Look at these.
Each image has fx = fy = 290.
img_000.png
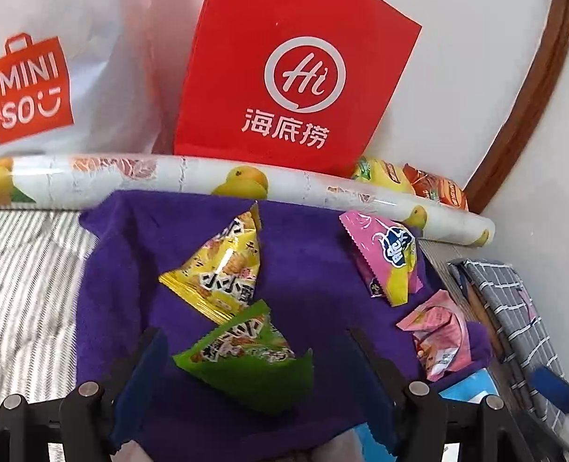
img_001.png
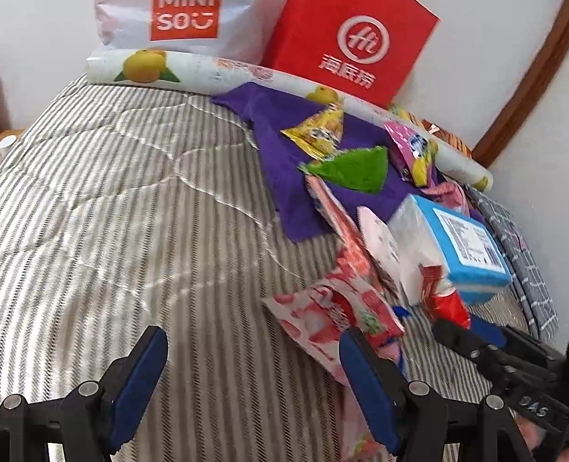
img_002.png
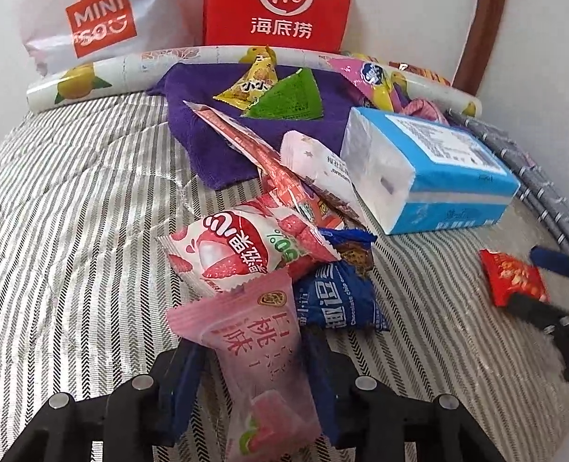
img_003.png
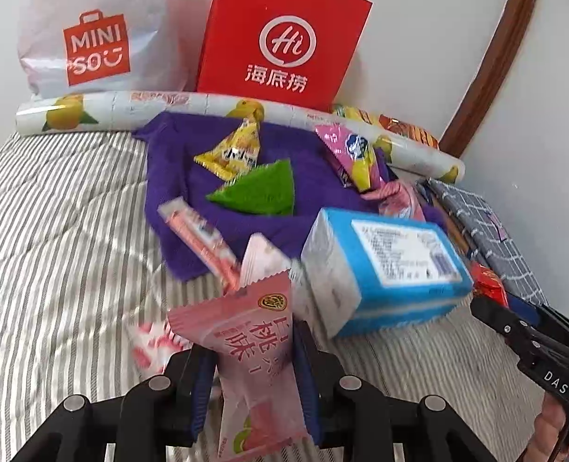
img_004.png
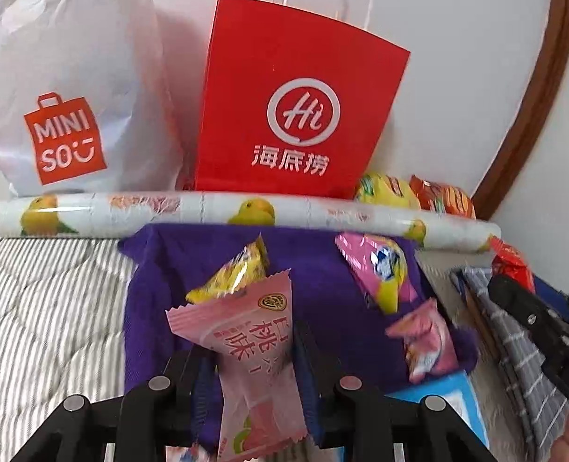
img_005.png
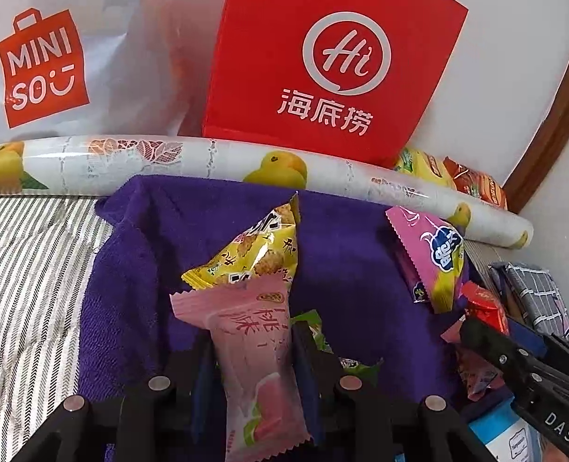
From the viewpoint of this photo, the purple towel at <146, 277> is 14.7 cm away.
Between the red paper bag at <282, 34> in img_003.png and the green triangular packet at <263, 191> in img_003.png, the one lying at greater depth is the red paper bag.
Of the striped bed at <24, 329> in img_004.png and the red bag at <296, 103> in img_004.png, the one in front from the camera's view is the striped bed.
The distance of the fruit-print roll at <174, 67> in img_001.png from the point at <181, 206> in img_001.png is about 21.9 cm.
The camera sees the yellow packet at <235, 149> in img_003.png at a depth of 30.1 cm.
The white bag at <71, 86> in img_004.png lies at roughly 18.9 cm from the camera.
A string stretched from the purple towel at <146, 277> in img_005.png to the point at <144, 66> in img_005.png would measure 17.1 cm.
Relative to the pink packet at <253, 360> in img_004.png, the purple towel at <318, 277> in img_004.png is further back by 23.6 cm.
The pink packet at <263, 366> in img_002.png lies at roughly 9.3 cm from the camera.
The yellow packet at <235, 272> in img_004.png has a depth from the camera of 24.8 cm.
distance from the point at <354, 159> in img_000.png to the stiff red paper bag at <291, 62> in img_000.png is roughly 15.1 cm
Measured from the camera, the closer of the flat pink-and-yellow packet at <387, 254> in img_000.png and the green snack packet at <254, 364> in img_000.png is the green snack packet.
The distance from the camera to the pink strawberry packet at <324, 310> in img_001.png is 17.4 cm.
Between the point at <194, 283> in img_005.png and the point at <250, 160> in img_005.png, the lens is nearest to the point at <194, 283> in img_005.png.
